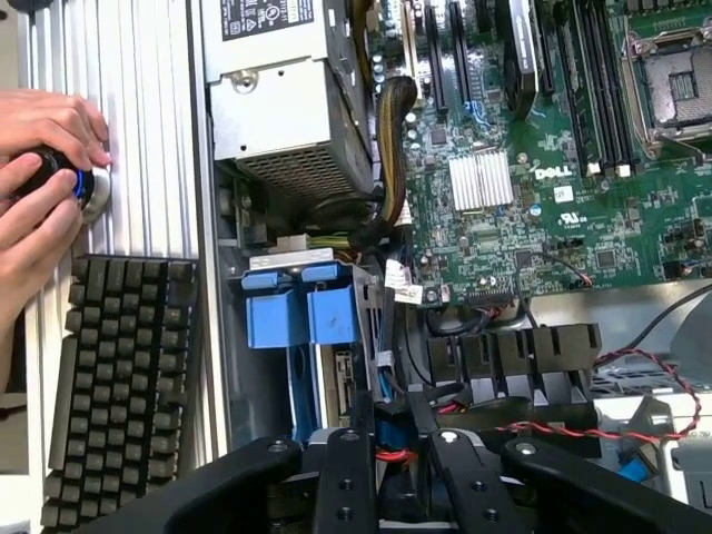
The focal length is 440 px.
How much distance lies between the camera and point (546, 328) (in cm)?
26.0

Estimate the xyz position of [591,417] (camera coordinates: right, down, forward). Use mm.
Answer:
(132, 82, 243)

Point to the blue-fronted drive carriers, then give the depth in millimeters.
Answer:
(333, 316), 217 millimeters

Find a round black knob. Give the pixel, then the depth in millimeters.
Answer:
(45, 167), 384 millimeters

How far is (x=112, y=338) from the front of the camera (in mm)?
386

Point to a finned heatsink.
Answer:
[481,180]

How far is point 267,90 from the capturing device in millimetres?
226

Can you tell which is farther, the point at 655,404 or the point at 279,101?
the point at 279,101

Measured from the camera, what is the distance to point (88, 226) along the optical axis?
0.436 metres

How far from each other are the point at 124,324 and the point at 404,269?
10.04 inches

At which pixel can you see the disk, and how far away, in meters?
(337, 385), 0.220 meters

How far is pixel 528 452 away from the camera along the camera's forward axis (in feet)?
0.326

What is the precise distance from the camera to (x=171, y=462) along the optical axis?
0.367 m

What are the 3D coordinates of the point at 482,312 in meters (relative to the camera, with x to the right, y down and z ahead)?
(0.096, 0.030, 0.332)

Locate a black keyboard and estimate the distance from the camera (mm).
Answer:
[117, 378], 381 mm

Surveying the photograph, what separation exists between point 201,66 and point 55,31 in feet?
1.209

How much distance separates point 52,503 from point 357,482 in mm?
435

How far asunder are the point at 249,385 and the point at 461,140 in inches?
9.77

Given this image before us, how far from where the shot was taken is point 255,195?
26.3cm

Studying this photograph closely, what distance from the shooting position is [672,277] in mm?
314

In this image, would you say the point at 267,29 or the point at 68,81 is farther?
the point at 68,81

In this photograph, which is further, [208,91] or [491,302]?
[491,302]
